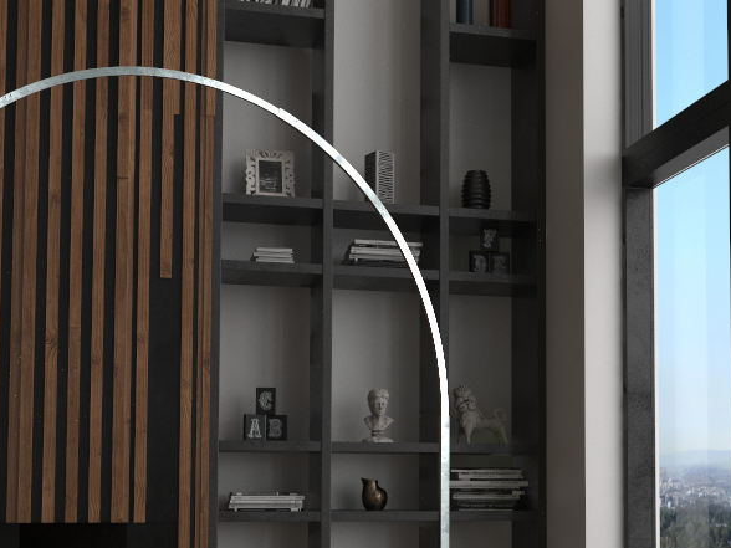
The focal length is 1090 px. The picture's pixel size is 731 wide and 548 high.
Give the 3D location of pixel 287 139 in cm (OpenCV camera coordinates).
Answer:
(-35, -59, 504)

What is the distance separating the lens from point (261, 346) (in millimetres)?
4842

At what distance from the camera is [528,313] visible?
488cm

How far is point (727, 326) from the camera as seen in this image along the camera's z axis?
150 inches

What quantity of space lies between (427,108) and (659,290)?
141 centimetres

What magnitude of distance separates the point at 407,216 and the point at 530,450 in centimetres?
115

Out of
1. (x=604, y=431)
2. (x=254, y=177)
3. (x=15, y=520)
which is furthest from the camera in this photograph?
(x=254, y=177)

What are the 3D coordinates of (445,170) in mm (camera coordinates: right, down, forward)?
(349, -437, 4812)

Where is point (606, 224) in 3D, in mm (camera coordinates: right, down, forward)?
(976, -196, 4460)

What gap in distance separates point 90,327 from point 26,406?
0.39 metres

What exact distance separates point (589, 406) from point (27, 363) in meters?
2.19

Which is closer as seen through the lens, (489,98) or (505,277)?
(505,277)

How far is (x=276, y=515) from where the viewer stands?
14.4ft

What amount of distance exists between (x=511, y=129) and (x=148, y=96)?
1.76 meters

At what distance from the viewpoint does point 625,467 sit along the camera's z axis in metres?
4.26

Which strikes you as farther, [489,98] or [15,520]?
[489,98]

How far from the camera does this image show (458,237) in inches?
202

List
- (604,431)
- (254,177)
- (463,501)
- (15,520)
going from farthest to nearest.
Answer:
(254,177) → (463,501) → (604,431) → (15,520)

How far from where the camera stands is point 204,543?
13.6ft

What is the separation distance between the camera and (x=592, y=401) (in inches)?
170

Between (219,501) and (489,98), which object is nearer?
(219,501)

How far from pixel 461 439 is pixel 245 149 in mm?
1631

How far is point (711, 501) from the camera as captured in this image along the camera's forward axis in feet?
12.5
